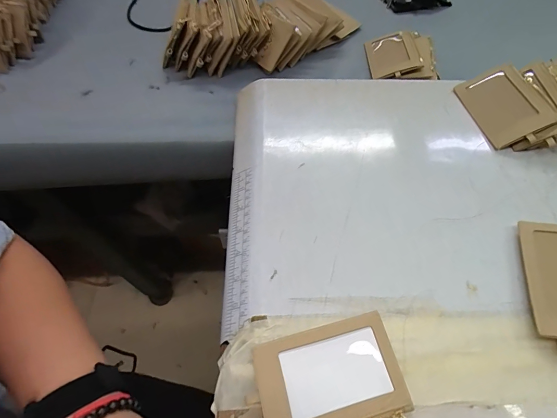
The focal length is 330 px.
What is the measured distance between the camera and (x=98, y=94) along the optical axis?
486 millimetres

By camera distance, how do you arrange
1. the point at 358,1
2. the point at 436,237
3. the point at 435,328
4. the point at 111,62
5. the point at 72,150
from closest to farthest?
the point at 435,328
the point at 436,237
the point at 72,150
the point at 111,62
the point at 358,1

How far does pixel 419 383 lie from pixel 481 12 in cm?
69.8

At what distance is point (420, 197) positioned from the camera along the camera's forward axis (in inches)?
13.80

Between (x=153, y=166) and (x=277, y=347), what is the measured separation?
30.9cm

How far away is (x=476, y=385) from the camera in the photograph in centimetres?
26.5

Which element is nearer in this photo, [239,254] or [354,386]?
[354,386]

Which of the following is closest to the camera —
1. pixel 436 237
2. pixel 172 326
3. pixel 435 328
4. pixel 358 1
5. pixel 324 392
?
pixel 324 392

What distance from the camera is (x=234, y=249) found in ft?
1.12

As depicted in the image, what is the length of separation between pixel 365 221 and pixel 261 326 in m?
0.14

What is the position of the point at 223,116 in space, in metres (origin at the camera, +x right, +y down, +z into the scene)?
(-0.075, -0.128, 0.457)

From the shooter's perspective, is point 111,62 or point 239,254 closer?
point 239,254

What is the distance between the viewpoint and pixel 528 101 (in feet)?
1.22

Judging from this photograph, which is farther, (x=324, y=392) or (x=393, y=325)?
(x=393, y=325)

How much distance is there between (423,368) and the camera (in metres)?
0.27

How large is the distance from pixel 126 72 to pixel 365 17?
43.4cm

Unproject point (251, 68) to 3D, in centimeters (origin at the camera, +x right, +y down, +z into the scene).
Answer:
(-4.2, -22.0, 51.0)

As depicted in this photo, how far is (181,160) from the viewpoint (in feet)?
1.52

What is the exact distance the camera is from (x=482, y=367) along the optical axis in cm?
27.1

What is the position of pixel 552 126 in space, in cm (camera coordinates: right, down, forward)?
(31.2, -9.3, 35.4)

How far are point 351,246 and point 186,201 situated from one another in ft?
1.46

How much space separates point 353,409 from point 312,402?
0.03 meters

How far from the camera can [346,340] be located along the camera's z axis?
27.9 cm
